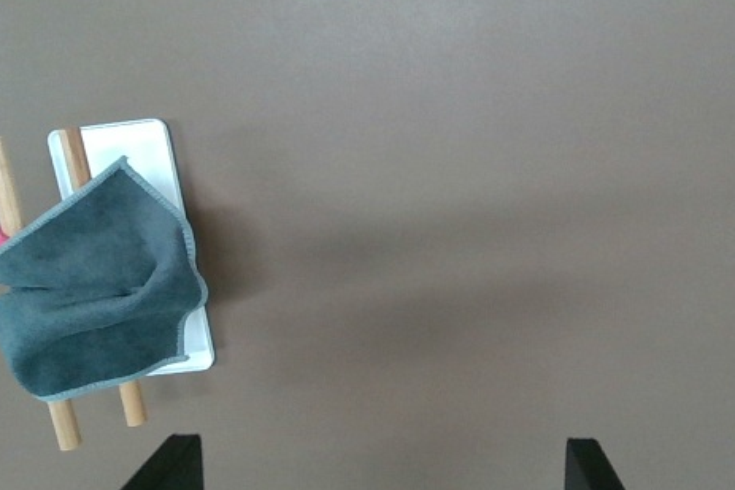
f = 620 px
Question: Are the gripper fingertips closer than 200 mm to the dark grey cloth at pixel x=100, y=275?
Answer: no

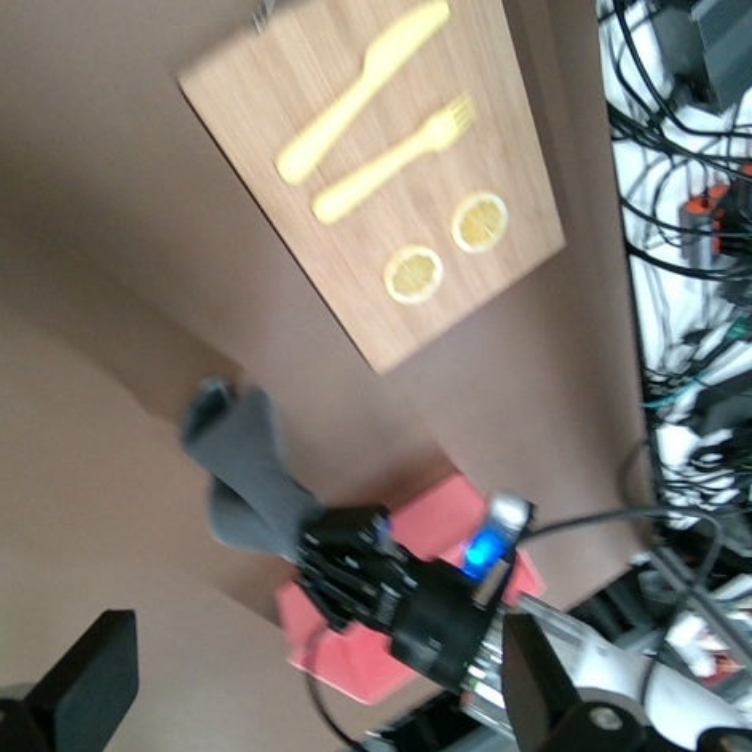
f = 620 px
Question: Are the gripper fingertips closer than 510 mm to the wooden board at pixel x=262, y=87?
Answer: yes

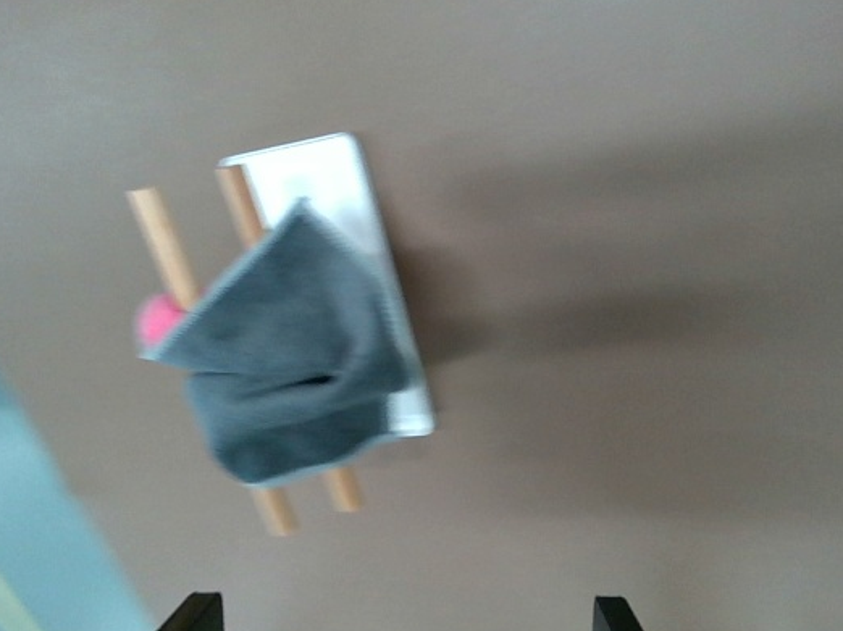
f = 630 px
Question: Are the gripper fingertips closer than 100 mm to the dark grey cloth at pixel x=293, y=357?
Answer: no

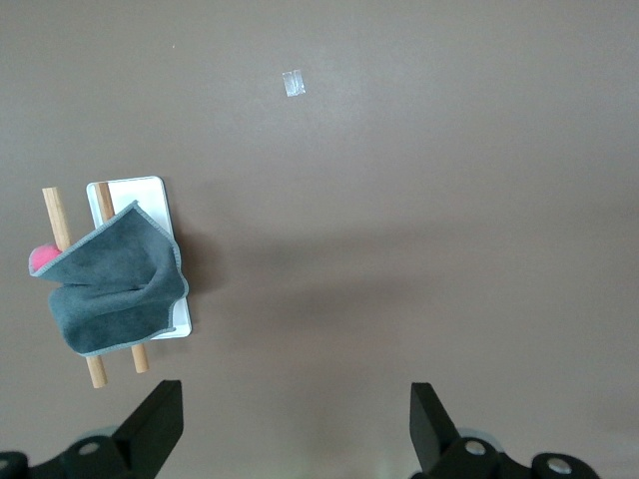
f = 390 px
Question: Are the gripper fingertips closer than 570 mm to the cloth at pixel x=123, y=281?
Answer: yes

